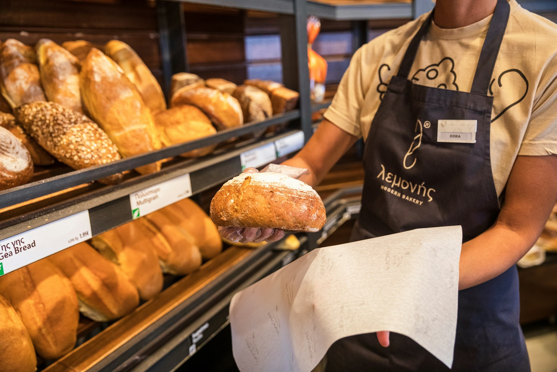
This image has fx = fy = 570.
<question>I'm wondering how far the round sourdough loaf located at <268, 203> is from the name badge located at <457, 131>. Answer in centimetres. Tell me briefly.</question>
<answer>Close to 43.3 cm.</answer>
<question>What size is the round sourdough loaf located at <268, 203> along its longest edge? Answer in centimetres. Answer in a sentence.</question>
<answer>It's 19.1 cm long.</answer>
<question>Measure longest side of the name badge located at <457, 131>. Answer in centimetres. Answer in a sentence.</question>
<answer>My estimate is 7.7 cm.</answer>
